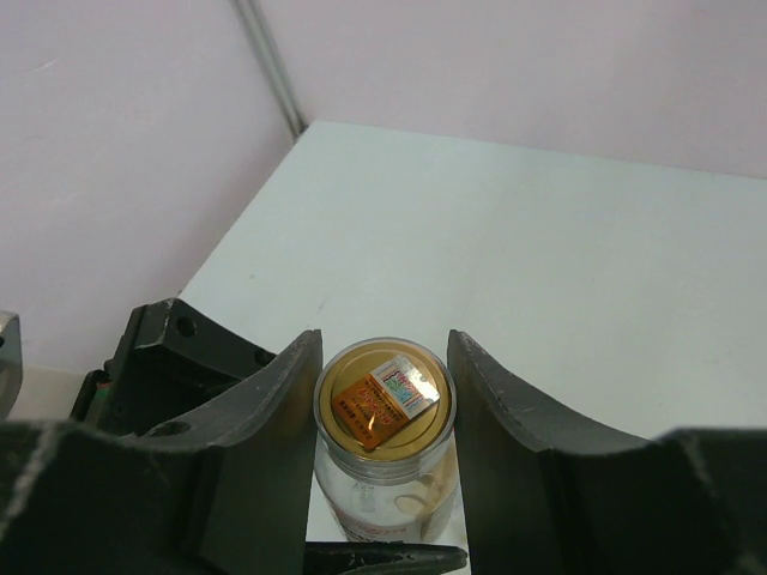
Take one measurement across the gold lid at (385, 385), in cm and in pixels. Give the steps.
Real span ≈ 3.4 cm
Endpoints: (385, 339), (385, 460)
Span in the image = 460 − 339 = 121 px
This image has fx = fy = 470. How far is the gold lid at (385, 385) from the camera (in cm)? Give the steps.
Depth = focal length × real span / span in the image = 470 × 3.4 / 121 = 13.2 cm
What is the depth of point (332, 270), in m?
0.711
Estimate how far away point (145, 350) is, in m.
0.159
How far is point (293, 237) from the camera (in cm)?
76.8
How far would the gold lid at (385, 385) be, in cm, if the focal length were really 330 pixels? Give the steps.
Depth = focal length × real span / span in the image = 330 × 3.4 / 121 = 9.3 cm
